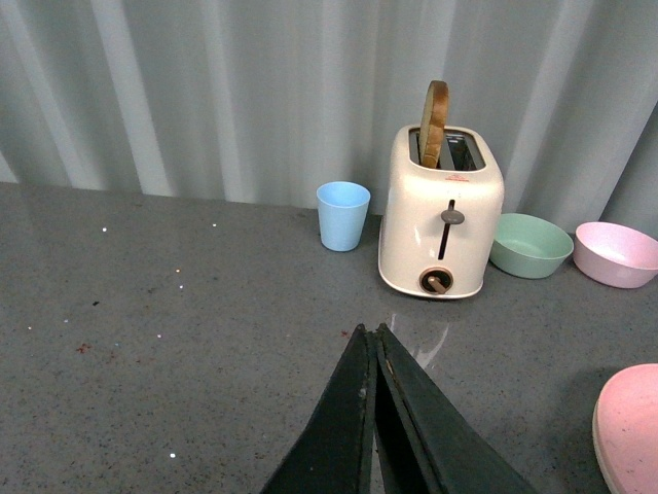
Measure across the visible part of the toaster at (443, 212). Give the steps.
Real size ~ 12.5 cm
Edges: (387, 204), (497, 220)
Size in pixels = sqrt((497 - 387)**2 + (220 - 204)**2) = 111 px
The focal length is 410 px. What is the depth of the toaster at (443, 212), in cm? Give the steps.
Distance = focal length * real size / size in pixels = 410 * 12.5 / 111 = 46.2 cm
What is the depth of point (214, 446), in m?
0.357
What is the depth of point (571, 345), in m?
0.474
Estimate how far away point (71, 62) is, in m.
0.639
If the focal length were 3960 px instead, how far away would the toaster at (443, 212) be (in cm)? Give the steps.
Distance = focal length * real size / size in pixels = 3960 * 12.5 / 111 = 445.9 cm
